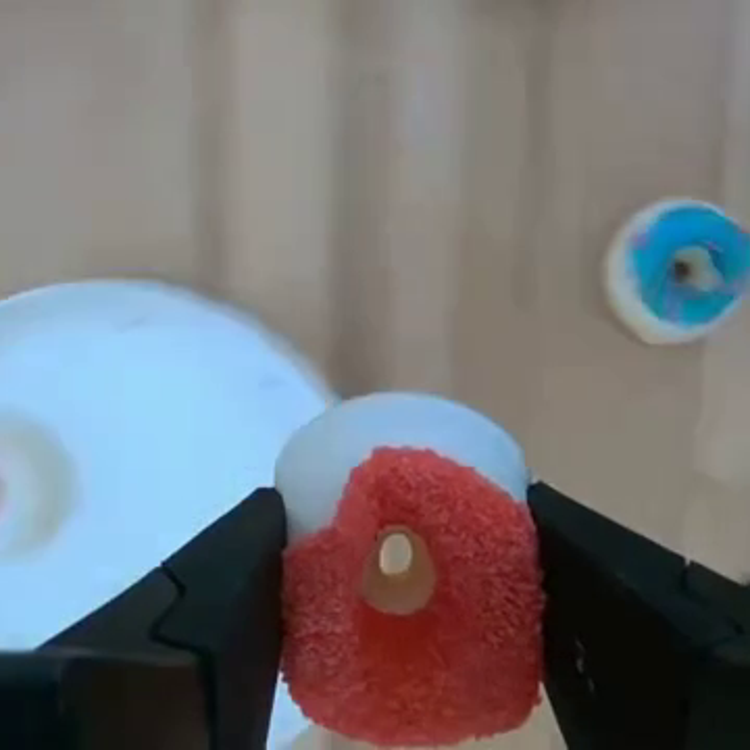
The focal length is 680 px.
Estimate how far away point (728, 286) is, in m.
0.229
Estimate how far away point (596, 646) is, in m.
0.076
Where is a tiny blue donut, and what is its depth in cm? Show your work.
Pixel: (684, 257)
Endpoints: (629, 220), (726, 317)
Size in pixels = sqrt((726 - 629)^2 + (317 - 220)^2) = 137 px
Actual size ≈ 4.7 cm
Depth = focal length * actual size / size in pixels = 680 * 4.7 / 137 = 23.3 cm
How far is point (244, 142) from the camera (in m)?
0.243
